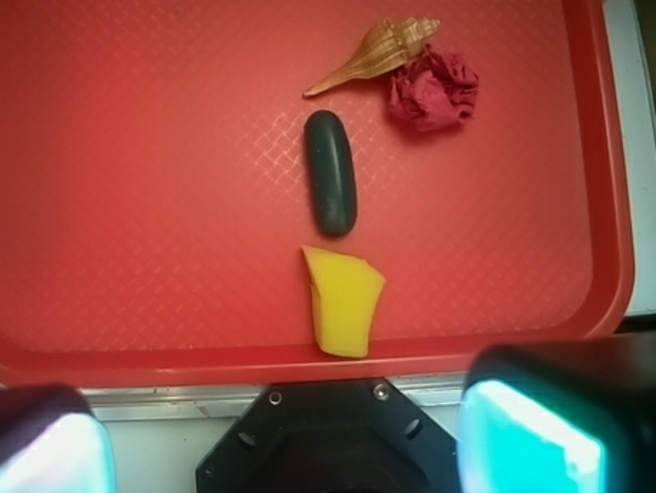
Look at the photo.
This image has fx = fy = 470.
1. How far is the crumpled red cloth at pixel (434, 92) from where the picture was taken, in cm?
24.7 cm
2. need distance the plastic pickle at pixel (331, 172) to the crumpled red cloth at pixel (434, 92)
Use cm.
6.9 cm
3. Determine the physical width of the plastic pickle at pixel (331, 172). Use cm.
2.6 cm
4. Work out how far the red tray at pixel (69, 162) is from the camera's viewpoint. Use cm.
27.4 cm
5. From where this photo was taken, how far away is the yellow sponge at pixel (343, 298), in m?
0.246 m
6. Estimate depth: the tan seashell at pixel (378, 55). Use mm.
257 mm
